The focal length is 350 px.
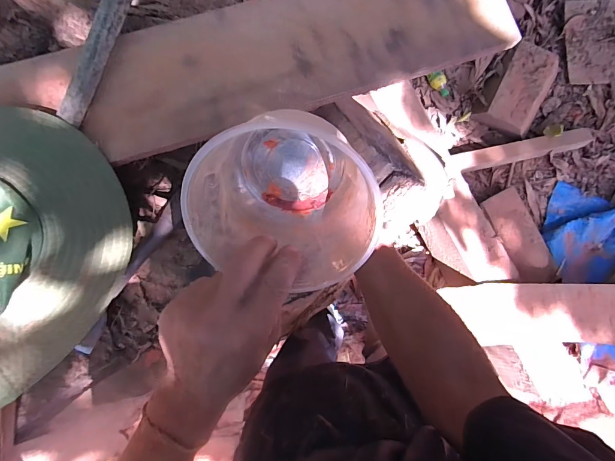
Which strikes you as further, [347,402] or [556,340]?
[556,340]

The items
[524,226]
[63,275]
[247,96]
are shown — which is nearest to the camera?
[63,275]

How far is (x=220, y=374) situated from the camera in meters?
0.252

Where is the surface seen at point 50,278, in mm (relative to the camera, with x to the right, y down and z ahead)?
(-283, 52, 407)

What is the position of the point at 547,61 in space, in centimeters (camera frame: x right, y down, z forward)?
(93.1, -65.4, 125.0)

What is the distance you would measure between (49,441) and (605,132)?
1.851 metres

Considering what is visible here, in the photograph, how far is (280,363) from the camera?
0.796 meters

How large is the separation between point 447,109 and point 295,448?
1.327 m

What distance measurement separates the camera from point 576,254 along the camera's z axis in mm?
1251

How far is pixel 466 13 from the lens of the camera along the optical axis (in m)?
0.482

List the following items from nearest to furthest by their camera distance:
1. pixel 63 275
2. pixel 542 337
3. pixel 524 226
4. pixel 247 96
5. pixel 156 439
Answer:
pixel 156 439, pixel 63 275, pixel 247 96, pixel 542 337, pixel 524 226

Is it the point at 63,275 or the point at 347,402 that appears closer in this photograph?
the point at 63,275

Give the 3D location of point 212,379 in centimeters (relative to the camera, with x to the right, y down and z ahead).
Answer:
(-6.6, 10.4, 25.6)

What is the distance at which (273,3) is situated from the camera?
0.476 metres

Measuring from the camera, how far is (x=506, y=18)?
1.564 ft

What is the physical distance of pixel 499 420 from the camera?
0.846 ft

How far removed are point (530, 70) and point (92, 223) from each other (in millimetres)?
1517

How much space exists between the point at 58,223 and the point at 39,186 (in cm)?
4.4

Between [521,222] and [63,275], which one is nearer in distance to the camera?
[63,275]

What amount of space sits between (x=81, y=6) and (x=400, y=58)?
49.4 centimetres

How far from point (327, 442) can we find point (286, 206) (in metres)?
0.294

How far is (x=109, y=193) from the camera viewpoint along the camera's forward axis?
1.470 ft

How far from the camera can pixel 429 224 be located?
1194 mm
